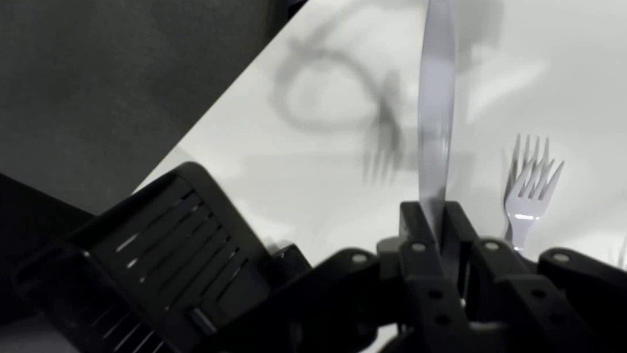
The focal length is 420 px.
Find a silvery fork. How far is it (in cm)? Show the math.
Pixel: (531, 188)
Opposite edges: (509, 190), (549, 200)
Apparent span = sqrt((549 - 509)^2 + (200 - 190)^2) = 41 px
Physical span: about 2.6 cm
Depth = focal length * physical span / apparent span = 420 * 2.6 / 41 = 26.6 cm
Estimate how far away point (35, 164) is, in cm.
67.4
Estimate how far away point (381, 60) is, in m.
0.248
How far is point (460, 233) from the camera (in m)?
0.140
